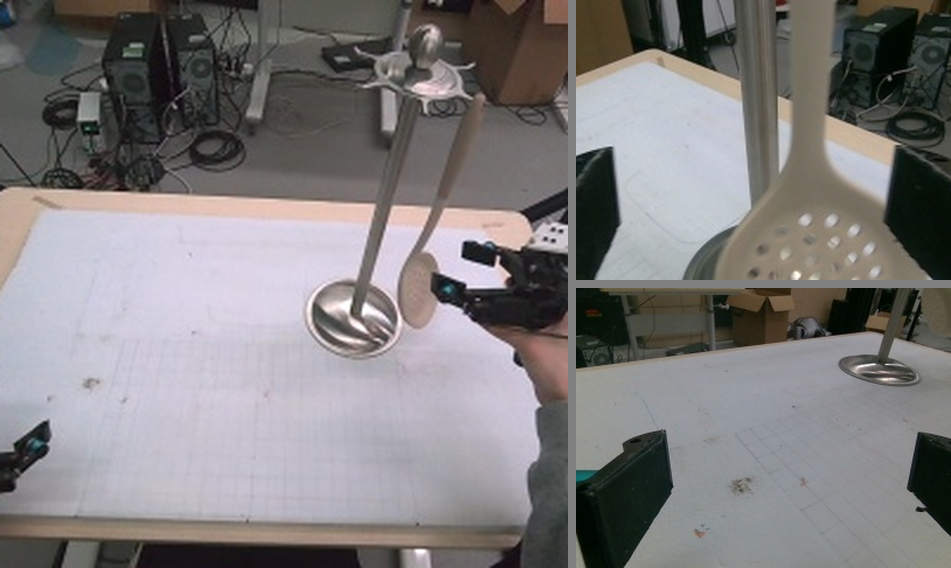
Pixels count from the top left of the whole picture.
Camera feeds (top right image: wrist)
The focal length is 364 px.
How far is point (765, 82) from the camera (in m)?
0.18
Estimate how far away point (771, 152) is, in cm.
20.5
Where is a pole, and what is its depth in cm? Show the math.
Pixel: (755, 80)
Opposite edges: (742, 79), (775, 77)
Size in pixels = √((775 − 742)² + (79 − 77)²) = 33 px
Actual size ≈ 1.6 cm
Depth = focal length × actual size ÷ size in pixels = 364 × 1.6 ÷ 33 = 17.6 cm
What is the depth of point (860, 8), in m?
2.39
